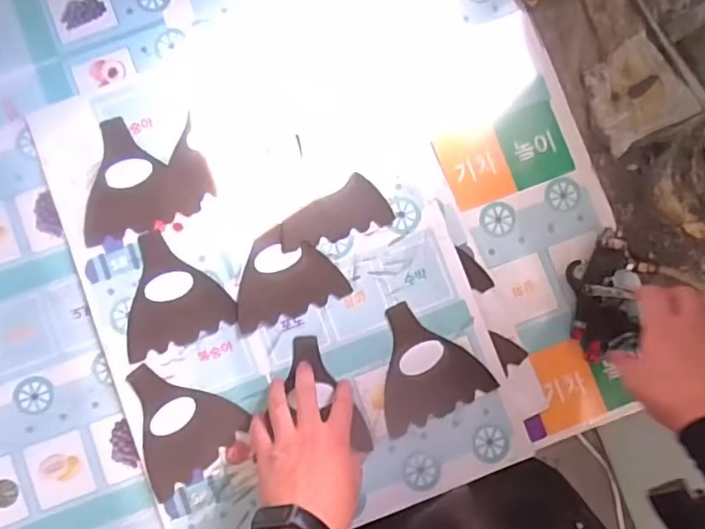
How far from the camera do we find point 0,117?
2.014 feet

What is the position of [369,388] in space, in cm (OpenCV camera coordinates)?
(1.8, 13.2, 60.0)

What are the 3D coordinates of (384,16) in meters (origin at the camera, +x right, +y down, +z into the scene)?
(0.036, -0.280, 0.640)

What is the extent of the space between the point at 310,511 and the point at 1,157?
49.0 cm

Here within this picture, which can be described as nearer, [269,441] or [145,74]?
[269,441]

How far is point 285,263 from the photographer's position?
606 mm

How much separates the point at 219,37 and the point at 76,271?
300 millimetres

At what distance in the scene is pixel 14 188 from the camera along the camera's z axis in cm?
61.3

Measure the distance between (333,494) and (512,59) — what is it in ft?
1.608

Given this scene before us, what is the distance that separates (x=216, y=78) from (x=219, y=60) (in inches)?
0.90

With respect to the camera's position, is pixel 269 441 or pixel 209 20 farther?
pixel 209 20

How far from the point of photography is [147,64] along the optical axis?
0.621 meters

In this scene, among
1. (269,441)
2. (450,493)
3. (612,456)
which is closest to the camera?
(269,441)

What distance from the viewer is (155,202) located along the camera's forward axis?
61.0 centimetres

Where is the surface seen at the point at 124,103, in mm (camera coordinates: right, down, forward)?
(-246, -173, 611)

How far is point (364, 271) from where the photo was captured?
1.995ft

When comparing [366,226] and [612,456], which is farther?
[612,456]

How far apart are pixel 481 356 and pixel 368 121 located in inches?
11.07

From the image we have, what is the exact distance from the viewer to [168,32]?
24.70 inches

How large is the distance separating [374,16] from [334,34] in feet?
0.165

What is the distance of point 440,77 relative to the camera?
0.634 m

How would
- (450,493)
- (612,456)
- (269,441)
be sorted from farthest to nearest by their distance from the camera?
(612,456)
(450,493)
(269,441)

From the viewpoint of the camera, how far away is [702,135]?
0.524 metres
